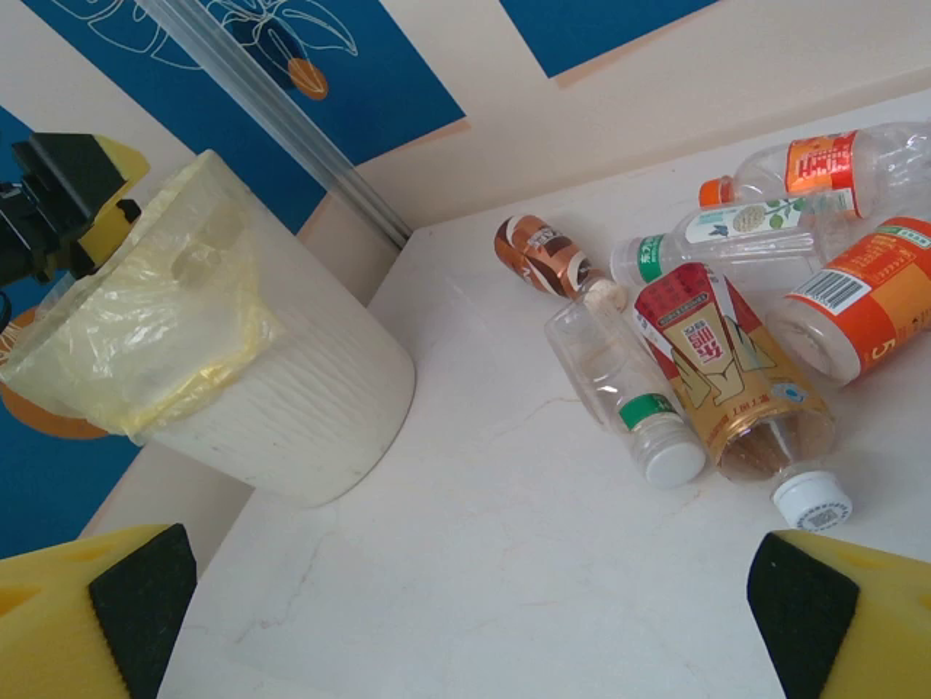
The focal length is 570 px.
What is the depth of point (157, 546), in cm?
8.4
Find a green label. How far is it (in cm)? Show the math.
Pixel: (648, 404)
Endpoints: (621, 418), (667, 400)
Size in pixels = sqrt((667 - 621)^2 + (418 - 400)^2) = 49 px
Physical size ≈ 3.1 cm
Depth = focal length * physical size / size in pixels = 570 * 3.1 / 49 = 36.1 cm
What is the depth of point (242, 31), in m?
0.72
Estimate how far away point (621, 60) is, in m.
0.53
